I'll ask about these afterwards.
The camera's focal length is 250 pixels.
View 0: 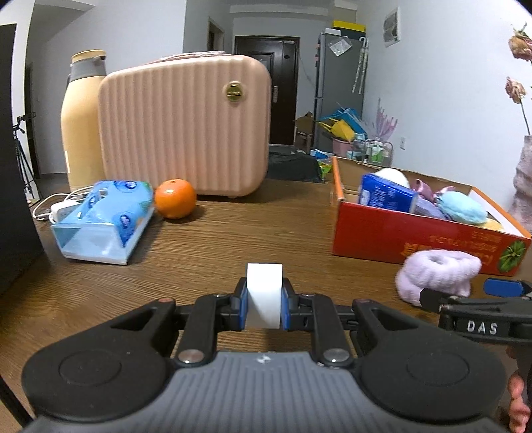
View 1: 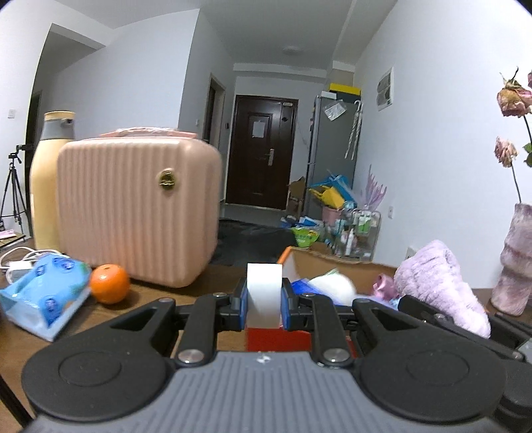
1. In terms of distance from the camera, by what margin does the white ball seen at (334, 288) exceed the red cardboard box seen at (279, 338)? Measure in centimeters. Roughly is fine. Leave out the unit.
5
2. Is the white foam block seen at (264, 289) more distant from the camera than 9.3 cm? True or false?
True.
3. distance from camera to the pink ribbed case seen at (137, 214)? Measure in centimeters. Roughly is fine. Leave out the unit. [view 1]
34
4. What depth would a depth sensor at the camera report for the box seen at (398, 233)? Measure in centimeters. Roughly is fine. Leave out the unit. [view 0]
26
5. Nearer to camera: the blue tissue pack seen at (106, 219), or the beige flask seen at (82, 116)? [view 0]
blue tissue pack
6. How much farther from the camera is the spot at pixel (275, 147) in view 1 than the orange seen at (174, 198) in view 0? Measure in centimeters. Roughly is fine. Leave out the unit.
424
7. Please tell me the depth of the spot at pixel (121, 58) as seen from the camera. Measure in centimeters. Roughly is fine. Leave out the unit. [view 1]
223
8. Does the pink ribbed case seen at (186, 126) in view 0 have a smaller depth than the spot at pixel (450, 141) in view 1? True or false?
True.
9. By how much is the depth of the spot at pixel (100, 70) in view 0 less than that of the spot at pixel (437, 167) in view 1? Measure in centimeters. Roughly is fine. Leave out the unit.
72
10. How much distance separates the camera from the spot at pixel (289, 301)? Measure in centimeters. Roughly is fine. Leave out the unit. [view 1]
11
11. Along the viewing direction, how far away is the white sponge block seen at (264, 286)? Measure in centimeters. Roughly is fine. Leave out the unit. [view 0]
13
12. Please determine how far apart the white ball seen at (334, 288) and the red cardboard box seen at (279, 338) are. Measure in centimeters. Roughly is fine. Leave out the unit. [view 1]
9
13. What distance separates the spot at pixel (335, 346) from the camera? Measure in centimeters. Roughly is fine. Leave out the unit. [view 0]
6
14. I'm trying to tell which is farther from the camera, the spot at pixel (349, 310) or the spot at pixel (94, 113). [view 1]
spot at pixel (94, 113)
